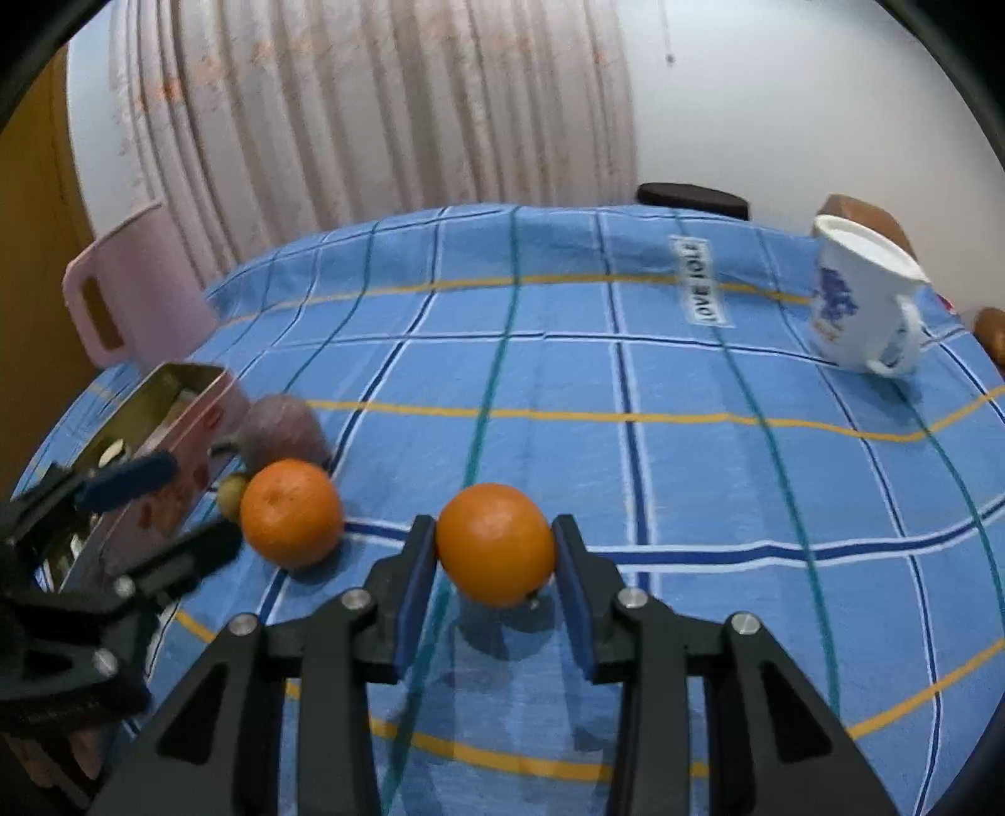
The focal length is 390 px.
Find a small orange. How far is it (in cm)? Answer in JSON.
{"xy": [495, 543], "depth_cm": 10.3}
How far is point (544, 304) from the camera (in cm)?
28.4
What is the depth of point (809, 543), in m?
0.116
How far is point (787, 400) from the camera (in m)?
0.179
